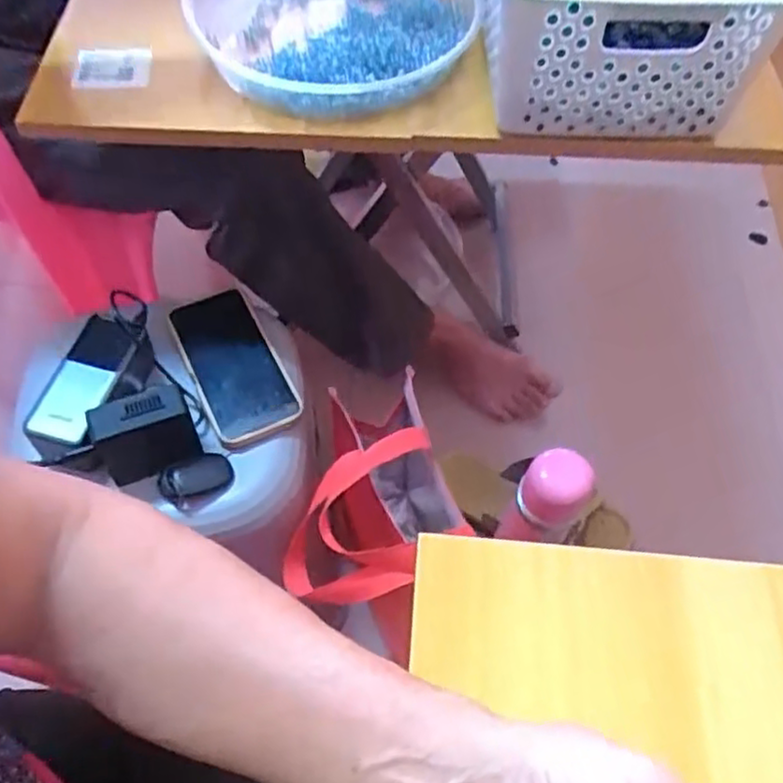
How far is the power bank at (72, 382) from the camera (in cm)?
60.9
